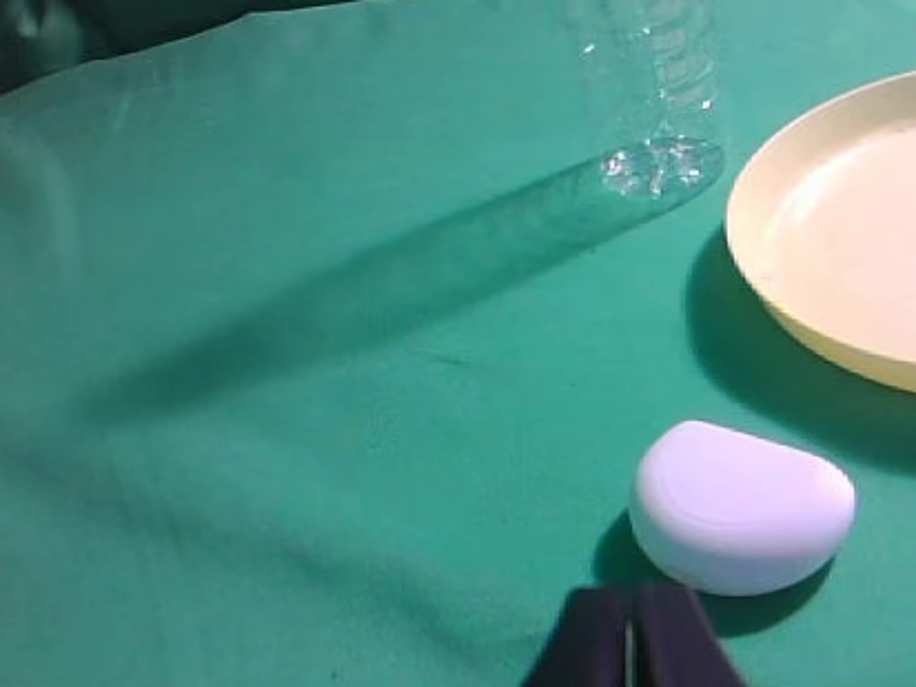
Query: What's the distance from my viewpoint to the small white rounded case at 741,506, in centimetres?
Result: 27.4 cm
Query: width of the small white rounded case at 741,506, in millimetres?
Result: 56 mm
